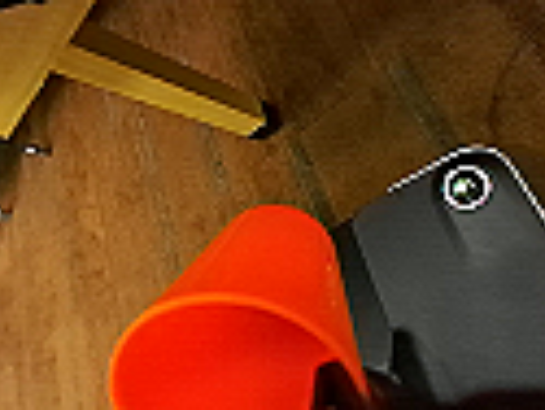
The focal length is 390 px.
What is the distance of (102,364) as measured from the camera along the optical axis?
159.8cm

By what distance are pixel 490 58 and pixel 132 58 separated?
0.695 m

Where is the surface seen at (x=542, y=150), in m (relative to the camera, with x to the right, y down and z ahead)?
(0.484, -0.098, 0.688)

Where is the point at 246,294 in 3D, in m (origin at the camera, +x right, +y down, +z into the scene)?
(-0.010, 0.033, 0.147)

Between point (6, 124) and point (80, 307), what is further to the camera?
point (80, 307)

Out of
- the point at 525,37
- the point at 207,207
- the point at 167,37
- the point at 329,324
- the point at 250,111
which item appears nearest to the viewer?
the point at 329,324

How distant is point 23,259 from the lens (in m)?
2.280

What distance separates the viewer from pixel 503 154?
1.572 ft

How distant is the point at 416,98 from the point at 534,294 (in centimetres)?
54.3

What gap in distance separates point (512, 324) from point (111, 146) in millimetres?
1664

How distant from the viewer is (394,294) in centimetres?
52.1

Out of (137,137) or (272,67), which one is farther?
(137,137)

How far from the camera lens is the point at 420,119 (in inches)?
32.70

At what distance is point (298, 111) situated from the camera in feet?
3.442

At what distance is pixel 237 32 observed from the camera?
124.1cm

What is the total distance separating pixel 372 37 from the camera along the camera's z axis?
923 millimetres

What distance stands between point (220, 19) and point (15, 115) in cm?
92.8
